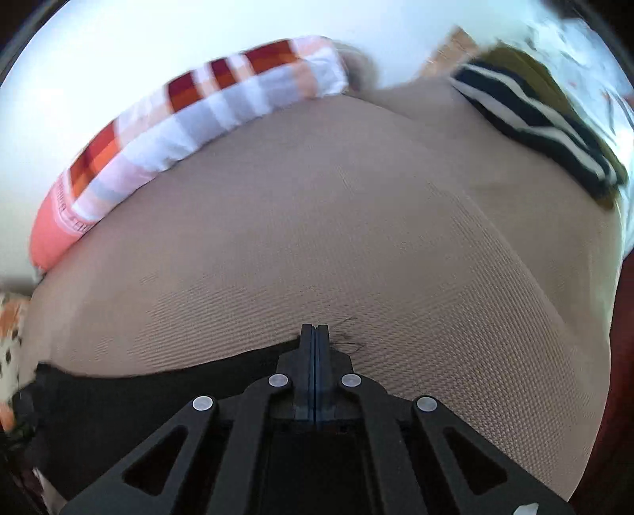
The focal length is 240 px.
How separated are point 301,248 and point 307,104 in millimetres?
304

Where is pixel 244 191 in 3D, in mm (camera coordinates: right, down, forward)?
(-75, -80, 235)

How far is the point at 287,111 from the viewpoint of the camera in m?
0.34

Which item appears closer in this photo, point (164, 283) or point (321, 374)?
point (321, 374)

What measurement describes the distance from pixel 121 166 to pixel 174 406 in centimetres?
39.0

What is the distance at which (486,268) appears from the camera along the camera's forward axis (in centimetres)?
13.0

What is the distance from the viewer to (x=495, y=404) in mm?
88

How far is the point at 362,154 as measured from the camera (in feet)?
0.73

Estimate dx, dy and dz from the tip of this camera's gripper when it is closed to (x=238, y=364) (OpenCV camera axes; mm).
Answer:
(-49, 22, 7)

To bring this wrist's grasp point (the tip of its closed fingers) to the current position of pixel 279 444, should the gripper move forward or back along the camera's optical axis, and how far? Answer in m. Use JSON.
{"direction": "back", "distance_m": 0.029}

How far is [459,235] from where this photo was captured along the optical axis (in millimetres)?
147

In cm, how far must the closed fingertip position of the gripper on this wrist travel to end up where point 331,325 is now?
1.2

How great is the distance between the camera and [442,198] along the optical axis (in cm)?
16.8

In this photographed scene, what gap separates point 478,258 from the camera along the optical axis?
135mm

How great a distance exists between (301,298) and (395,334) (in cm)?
6.1

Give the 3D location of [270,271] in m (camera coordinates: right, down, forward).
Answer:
(-0.032, 0.002, 0.170)

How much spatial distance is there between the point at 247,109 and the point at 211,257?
10.64 inches

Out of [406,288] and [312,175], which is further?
[312,175]

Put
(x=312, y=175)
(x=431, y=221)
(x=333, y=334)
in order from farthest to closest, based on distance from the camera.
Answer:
(x=312, y=175) → (x=431, y=221) → (x=333, y=334)

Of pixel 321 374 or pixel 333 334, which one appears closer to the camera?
pixel 321 374

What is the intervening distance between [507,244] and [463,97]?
0.35m

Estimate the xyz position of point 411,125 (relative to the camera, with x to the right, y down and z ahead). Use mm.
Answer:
(116, -176, 245)

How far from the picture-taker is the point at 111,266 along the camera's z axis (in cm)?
24.7

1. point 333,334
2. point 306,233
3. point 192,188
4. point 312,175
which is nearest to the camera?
point 333,334

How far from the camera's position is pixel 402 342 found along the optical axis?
0.402 feet

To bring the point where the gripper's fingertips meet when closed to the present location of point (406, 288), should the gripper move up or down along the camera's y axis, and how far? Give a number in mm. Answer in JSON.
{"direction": "up", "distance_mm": 25}

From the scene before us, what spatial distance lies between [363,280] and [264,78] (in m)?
0.34
